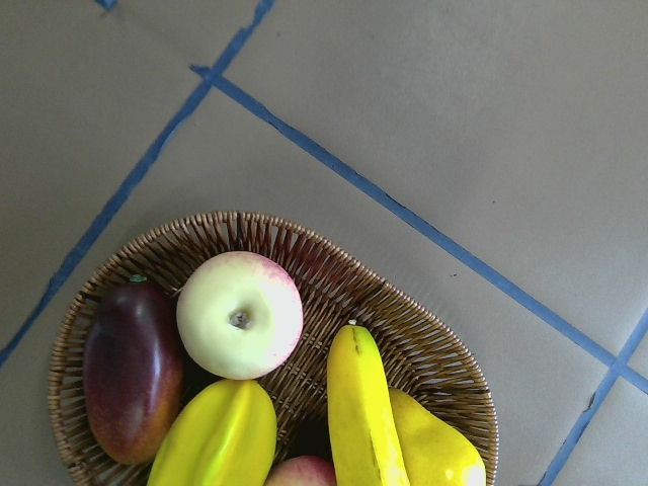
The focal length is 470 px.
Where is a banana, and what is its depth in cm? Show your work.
Position in the image: (368, 456)
Edge pixels: (328, 415), (389, 401)
Apparent size = sqrt((389 - 328)^2 + (415 - 401)^2) = 63 px
True size: about 4.0 cm
Depth = focal length * true size / apparent size = 470 * 4.0 / 63 = 29.8 cm
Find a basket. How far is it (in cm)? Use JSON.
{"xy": [430, 365], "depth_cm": 35.0}
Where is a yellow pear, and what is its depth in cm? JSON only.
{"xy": [439, 458], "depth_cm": 29.3}
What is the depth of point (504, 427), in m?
0.374
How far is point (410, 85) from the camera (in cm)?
37.2
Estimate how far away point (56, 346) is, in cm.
29.8
